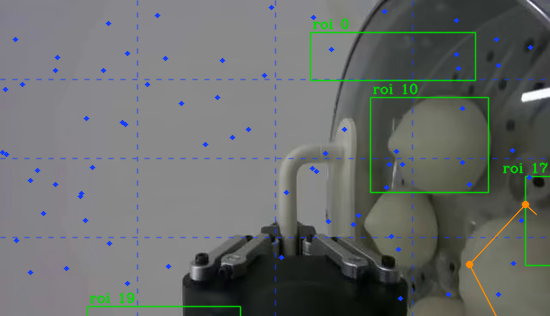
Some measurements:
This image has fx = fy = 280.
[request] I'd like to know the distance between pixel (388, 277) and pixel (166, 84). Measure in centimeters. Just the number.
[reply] 50.3
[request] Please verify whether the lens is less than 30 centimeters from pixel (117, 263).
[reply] No
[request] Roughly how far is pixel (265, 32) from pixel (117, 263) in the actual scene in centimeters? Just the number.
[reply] 51.0
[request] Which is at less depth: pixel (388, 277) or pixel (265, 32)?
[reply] pixel (388, 277)
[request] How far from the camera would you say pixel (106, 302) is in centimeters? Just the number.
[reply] 51.4
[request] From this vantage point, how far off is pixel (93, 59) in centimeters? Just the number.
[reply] 52.2
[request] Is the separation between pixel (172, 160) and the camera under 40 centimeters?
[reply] No
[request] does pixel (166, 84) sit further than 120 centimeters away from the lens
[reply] No
